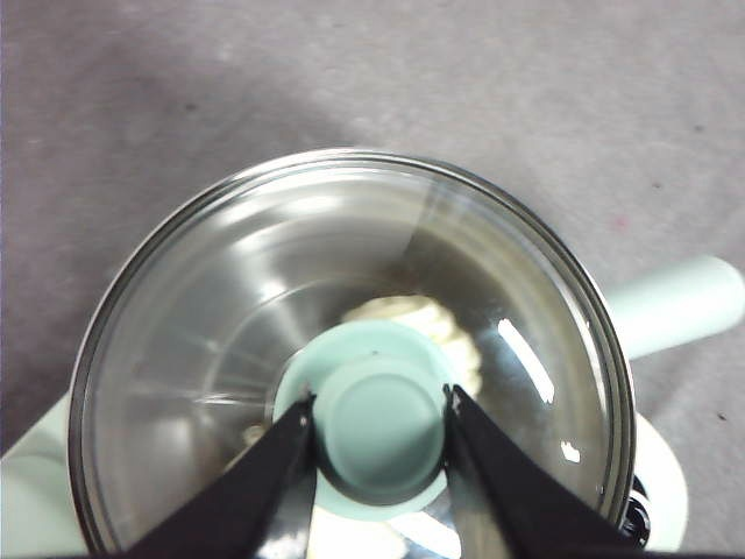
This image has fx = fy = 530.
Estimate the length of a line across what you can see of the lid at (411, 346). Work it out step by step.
Physical size ≈ 15.5 cm
Endpoints: (77, 363), (615, 336)
Size in pixels = √((615 − 77)² + (363 − 336)²) = 539 px
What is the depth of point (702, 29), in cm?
36.9
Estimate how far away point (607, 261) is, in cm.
33.3
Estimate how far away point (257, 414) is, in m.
0.174
